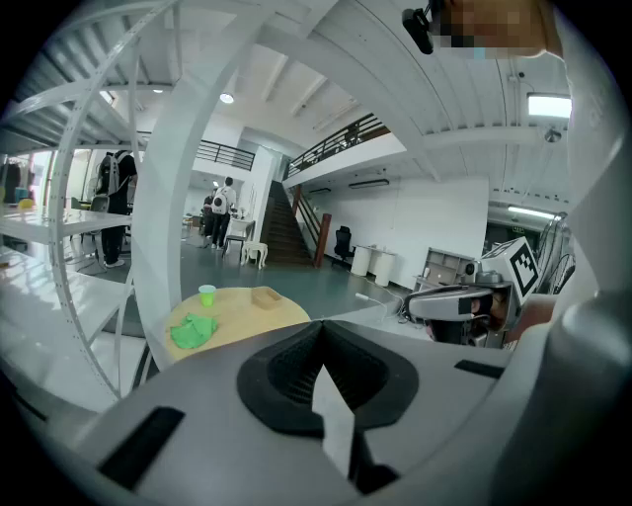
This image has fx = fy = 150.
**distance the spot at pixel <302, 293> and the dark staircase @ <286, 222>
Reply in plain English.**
roughly 2.83m

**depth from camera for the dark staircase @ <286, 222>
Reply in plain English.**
It's about 4.38m away.

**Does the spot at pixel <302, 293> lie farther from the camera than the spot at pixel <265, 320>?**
yep

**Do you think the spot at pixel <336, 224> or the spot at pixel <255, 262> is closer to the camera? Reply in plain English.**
The spot at pixel <255, 262> is in front.

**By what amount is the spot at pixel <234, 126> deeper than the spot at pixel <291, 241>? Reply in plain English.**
Roughly 0.76m.

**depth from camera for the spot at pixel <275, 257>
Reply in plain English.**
It's roughly 3.26m from the lens.

